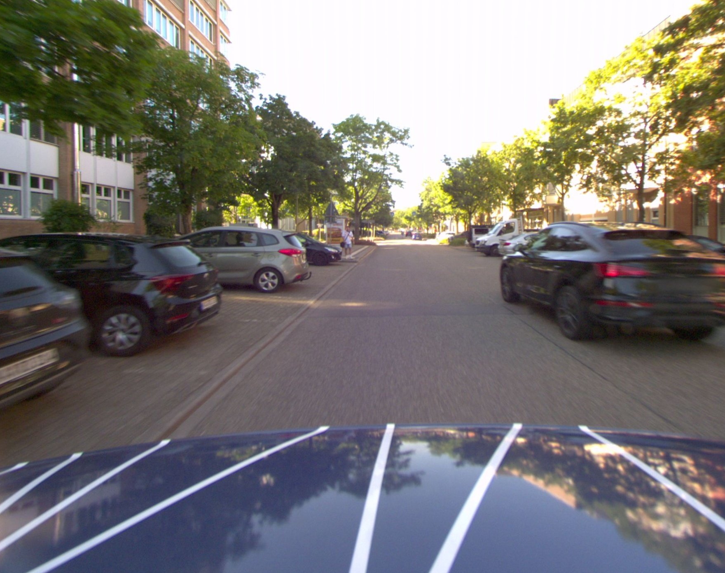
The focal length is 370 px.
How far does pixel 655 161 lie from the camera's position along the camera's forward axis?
1937cm

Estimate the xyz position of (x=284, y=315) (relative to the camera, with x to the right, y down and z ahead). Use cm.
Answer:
(-149, 54, 773)

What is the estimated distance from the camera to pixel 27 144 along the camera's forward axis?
59.3 ft

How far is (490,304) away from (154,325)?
20.1 ft

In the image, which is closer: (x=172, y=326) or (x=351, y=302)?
(x=172, y=326)

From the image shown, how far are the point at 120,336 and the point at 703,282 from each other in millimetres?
6151

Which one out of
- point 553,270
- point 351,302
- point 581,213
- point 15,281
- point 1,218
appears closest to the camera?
point 15,281

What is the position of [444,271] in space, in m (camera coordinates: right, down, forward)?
(3.19, -0.60, 14.19)

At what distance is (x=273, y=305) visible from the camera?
8.71 meters

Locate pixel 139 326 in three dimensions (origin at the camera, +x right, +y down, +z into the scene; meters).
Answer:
(-2.51, 0.42, 4.59)

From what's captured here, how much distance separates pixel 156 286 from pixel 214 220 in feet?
70.8

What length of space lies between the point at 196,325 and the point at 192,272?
2.45 ft

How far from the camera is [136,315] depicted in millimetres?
4616

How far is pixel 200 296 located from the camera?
5339mm

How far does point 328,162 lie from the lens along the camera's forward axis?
26.3 metres

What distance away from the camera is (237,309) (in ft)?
27.1

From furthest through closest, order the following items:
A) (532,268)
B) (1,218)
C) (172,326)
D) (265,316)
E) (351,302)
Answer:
(1,218)
(351,302)
(265,316)
(532,268)
(172,326)

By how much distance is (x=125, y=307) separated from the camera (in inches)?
178

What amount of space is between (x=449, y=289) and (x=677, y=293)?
663 centimetres

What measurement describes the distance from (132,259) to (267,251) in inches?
178

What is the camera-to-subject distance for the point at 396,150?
36448mm

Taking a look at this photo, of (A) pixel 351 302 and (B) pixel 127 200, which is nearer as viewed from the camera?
(A) pixel 351 302

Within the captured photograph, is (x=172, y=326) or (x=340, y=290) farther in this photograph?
(x=340, y=290)
